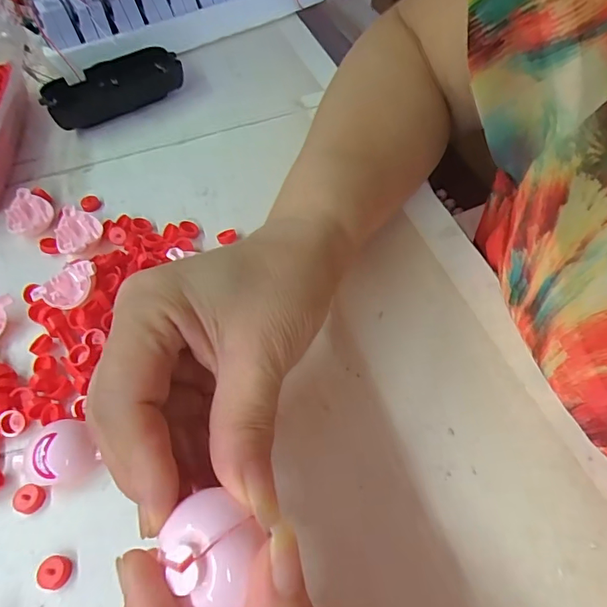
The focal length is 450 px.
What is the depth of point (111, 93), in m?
0.370
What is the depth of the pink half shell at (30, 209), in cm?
30.3
